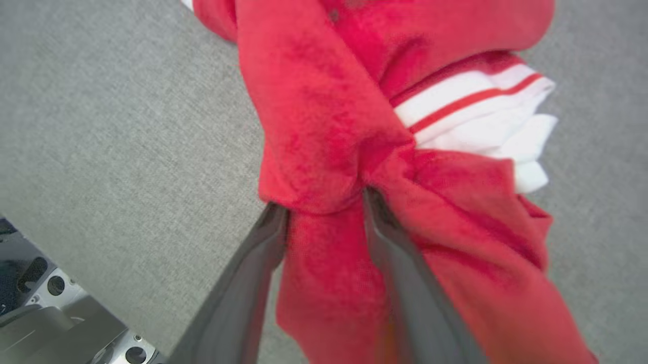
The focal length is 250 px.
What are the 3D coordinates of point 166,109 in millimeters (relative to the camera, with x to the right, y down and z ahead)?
(-73, -33, 113)

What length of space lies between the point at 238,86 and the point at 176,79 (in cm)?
2.9

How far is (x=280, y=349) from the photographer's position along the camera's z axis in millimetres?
123

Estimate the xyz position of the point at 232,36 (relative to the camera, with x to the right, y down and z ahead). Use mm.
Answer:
(-40, -63, 106)

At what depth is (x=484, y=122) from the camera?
0.088m

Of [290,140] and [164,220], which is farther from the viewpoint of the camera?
[164,220]

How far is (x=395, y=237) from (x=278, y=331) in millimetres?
84

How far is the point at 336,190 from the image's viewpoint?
0.095m

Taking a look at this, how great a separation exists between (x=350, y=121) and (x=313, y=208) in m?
0.036

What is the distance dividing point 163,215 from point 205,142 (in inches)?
1.63

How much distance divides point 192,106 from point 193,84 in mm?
10

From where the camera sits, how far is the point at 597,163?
0.406 feet

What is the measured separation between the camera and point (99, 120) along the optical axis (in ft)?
0.374

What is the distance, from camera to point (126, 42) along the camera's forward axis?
111mm

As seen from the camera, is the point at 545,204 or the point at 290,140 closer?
the point at 290,140

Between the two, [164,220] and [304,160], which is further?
[164,220]

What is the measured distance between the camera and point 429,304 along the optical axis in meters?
0.063

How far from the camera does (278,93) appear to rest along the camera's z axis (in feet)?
0.273

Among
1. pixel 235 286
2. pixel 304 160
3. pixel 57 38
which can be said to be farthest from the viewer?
pixel 57 38

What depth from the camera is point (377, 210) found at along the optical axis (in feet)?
0.305

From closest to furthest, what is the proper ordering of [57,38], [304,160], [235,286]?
1. [235,286]
2. [304,160]
3. [57,38]

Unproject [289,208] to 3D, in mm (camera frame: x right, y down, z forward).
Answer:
(-14, 11, 99)

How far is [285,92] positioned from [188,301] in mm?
113
